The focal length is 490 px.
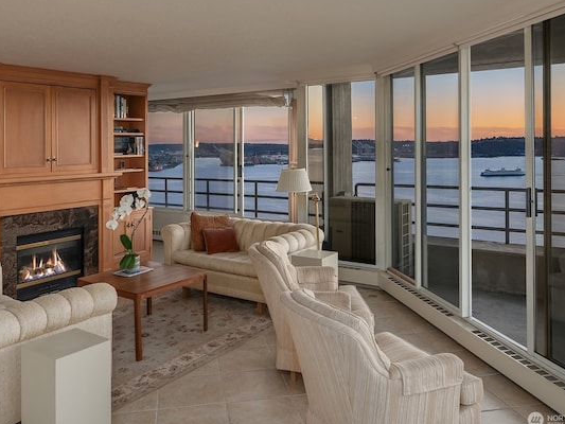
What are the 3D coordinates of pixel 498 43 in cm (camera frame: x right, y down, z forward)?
(173, -135, 402)

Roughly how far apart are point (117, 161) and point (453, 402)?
6.07m

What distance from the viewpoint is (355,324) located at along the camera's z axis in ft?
7.14

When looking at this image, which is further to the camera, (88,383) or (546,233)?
(546,233)

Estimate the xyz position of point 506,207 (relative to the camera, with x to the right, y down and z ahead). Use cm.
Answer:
(240, -5, 539)

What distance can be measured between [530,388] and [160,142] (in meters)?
7.69

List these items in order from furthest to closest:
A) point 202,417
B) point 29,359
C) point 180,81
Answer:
1. point 180,81
2. point 202,417
3. point 29,359

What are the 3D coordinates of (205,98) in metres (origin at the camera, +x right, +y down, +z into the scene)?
(-1.23, -1.81, 7.81)

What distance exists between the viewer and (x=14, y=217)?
535cm

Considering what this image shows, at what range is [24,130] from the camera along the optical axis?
5.41 metres

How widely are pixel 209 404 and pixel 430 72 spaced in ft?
11.9

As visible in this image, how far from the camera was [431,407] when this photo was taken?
2260mm

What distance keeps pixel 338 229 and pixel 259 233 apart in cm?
114

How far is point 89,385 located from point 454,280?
3.25m

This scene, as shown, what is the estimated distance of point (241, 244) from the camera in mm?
5784

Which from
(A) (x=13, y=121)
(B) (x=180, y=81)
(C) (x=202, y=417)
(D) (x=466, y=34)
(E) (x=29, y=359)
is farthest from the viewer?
(B) (x=180, y=81)

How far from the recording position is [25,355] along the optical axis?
246 centimetres

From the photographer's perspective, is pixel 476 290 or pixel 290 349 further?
pixel 476 290

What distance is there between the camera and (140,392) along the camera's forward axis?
3.28 metres

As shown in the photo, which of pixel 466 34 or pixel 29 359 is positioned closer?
pixel 29 359

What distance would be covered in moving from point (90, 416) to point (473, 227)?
338cm

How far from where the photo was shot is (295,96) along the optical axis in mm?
6580

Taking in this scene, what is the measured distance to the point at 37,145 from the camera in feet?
18.2
